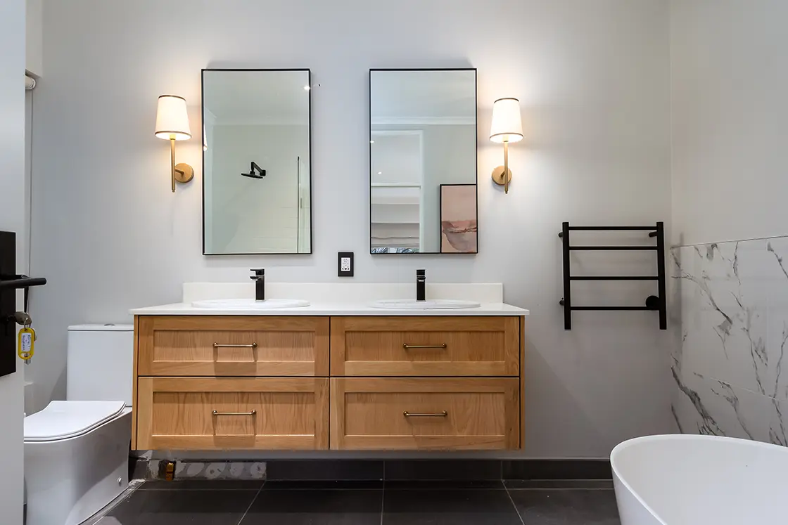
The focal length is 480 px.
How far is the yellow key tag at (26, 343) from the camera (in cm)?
85.2
